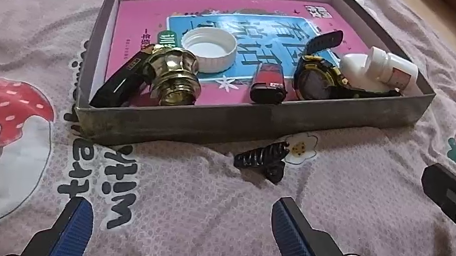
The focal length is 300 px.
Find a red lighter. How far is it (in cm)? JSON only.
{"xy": [267, 83], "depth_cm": 19.4}
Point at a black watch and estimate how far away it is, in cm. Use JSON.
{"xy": [317, 81], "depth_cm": 20.8}
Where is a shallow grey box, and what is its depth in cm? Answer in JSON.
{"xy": [253, 122], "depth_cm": 20.4}
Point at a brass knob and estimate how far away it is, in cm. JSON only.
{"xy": [173, 76], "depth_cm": 20.7}
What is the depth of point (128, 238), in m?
0.164
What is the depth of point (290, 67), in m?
0.265
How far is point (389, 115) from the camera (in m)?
0.214
